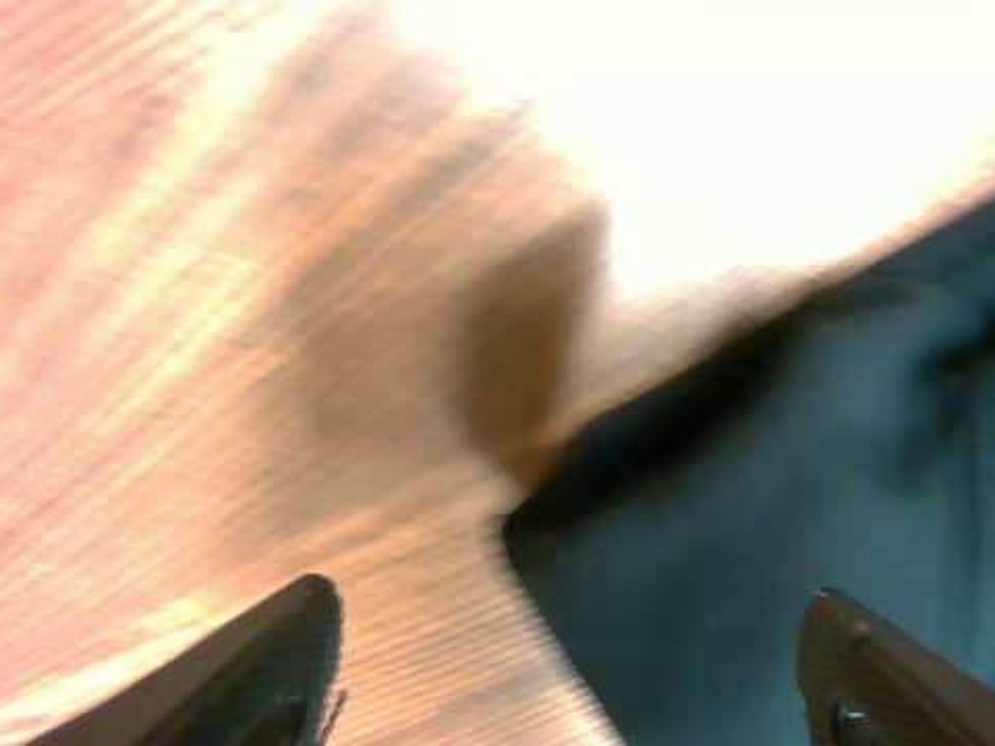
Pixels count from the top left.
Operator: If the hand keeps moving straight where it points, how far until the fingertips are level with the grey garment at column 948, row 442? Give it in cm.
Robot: ~8.9 centimetres
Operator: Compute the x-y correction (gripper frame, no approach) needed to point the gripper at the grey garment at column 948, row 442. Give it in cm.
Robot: right: 10.5 centimetres; down: 2.7 centimetres
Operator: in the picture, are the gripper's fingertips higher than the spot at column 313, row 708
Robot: yes
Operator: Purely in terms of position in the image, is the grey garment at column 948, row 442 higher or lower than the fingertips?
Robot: higher
